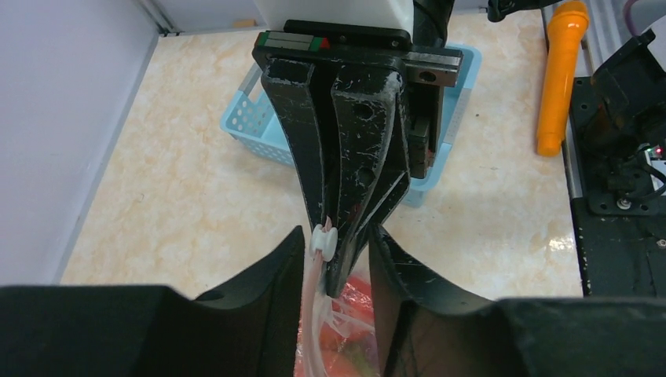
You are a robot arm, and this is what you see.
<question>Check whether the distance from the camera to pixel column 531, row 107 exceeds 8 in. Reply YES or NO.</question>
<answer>YES</answer>
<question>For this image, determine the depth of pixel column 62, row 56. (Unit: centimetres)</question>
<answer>~53.3 cm</answer>
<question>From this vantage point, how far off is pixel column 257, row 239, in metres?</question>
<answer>~0.472 m</answer>
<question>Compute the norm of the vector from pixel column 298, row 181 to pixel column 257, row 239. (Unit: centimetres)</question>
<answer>~10.0 cm</answer>
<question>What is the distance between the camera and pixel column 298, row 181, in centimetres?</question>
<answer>~49.5 cm</answer>
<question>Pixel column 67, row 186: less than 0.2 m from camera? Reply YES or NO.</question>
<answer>NO</answer>
